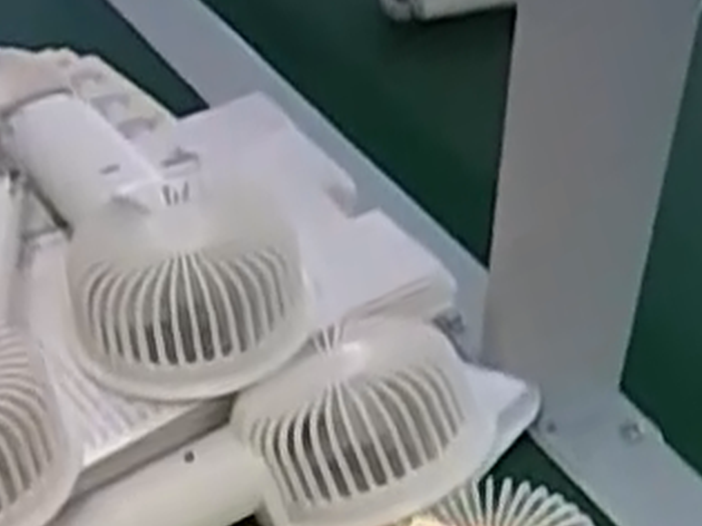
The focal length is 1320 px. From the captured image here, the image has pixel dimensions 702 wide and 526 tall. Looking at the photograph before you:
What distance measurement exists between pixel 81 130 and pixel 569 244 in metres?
0.216

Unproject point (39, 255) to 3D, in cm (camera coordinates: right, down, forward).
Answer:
(-12.1, -0.3, 51.3)

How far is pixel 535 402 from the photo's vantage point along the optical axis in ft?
1.600

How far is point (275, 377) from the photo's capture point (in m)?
0.452

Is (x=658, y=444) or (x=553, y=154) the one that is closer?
(x=553, y=154)

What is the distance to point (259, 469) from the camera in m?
0.432

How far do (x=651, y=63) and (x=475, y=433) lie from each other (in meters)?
0.132

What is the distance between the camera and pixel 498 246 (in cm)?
48.2

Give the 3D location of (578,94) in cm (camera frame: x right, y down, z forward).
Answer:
(7.3, -5.4, 43.3)

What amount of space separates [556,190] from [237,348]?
12.4 centimetres

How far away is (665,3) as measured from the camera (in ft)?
1.350

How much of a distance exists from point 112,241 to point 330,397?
0.331 feet

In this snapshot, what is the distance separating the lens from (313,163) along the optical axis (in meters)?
0.555

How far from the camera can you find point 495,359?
503mm

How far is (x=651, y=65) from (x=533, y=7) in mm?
47

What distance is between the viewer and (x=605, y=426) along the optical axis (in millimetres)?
501

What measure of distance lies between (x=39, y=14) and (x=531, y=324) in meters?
0.408

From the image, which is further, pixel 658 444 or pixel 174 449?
pixel 658 444

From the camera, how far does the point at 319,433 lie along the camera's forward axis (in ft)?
1.406

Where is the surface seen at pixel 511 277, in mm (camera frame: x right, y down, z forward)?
(59, 6, 488)
